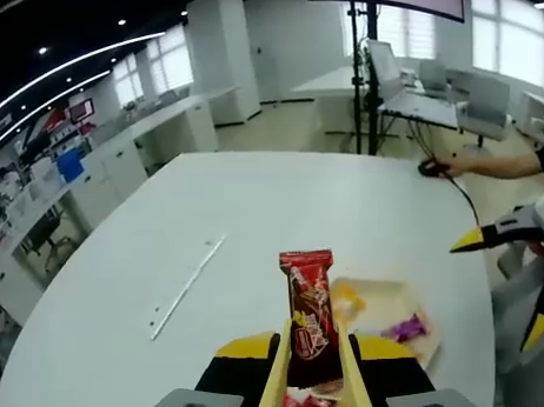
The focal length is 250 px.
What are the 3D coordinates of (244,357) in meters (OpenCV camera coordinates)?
(-0.013, 0.058, 0.083)

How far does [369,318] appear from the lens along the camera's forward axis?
33.2cm

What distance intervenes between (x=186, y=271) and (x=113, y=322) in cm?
22.3

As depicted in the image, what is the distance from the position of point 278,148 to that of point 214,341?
8.727 feet

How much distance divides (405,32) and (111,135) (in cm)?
493.3

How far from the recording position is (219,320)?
15.65 inches

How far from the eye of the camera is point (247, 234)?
571mm

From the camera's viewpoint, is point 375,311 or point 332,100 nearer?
point 375,311

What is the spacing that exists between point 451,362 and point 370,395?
0.332 meters

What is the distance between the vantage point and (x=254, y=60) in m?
4.353

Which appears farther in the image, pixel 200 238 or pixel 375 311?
pixel 200 238

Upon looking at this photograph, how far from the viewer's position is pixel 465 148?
2.093 m

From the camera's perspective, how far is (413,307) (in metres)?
0.305

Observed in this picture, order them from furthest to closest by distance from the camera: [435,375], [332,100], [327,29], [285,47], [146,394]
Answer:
[285,47]
[327,29]
[332,100]
[146,394]
[435,375]

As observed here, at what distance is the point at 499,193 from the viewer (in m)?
1.479

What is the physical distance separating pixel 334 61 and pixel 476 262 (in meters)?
4.410

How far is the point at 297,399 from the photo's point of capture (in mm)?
260

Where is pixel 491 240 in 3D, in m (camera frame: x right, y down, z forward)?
(0.269, 0.039, 0.216)

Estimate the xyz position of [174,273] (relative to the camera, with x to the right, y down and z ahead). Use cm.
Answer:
(-22.4, 15.1, 51.7)

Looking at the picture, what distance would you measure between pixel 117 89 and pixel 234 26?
133.47 inches

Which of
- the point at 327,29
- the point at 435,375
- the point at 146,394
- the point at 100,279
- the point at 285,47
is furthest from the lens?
the point at 285,47

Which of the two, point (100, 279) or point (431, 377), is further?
point (100, 279)

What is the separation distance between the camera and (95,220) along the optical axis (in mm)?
1831
